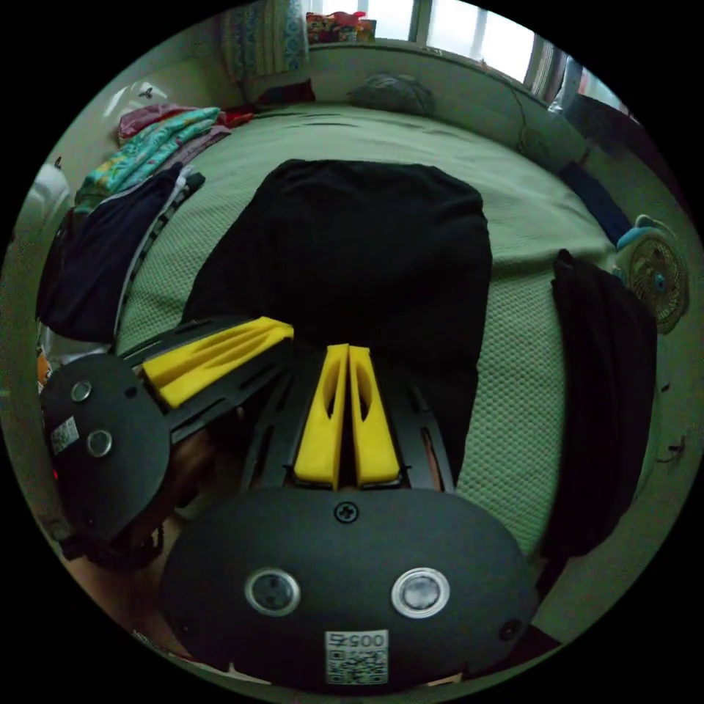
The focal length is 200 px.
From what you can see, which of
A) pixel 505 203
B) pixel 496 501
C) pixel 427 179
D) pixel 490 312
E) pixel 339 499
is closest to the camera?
pixel 339 499

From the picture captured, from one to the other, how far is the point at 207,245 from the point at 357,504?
11.20 inches

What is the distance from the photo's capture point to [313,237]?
0.574ft

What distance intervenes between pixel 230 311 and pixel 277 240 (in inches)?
3.27

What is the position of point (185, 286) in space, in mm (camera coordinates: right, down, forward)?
(-188, -78, 173)

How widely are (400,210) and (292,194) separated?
125 millimetres

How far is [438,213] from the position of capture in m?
0.188

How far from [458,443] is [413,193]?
0.891 ft

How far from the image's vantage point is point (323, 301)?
16.2cm

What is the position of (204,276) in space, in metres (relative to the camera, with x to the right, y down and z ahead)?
(-0.153, -0.082, 0.167)

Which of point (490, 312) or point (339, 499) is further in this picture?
point (490, 312)

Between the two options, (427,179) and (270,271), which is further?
(427,179)

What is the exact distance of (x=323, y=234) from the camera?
0.579 feet

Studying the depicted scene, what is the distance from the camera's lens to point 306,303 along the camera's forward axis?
0.162 metres

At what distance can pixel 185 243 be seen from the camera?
18.6 centimetres

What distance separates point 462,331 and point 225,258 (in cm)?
23.6

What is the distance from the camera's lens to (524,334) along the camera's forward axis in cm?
16.9

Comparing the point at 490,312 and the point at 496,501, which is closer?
the point at 496,501

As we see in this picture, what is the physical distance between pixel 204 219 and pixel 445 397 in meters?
0.357

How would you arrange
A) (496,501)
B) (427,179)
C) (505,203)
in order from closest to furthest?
(496,501)
(427,179)
(505,203)

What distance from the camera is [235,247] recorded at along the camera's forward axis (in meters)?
0.173

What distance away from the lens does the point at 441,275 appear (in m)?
0.166

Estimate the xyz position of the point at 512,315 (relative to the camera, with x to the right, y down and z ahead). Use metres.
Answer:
(0.166, -0.043, 0.175)
